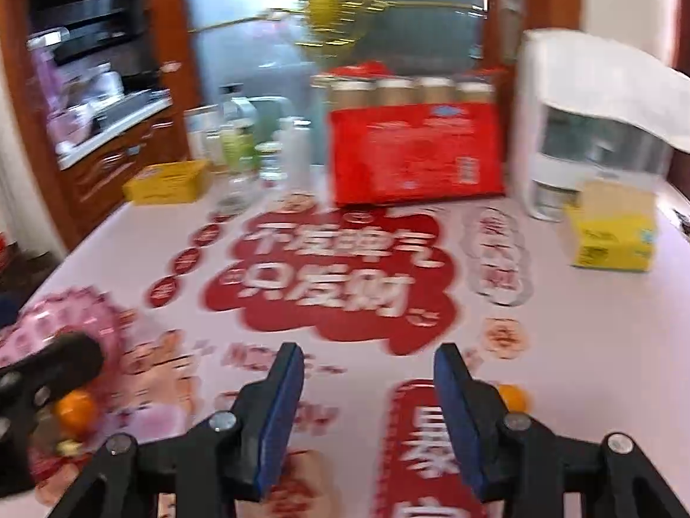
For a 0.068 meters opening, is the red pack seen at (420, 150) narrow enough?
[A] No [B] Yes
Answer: A
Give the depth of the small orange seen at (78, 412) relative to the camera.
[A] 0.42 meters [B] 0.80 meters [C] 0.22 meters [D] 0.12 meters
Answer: C
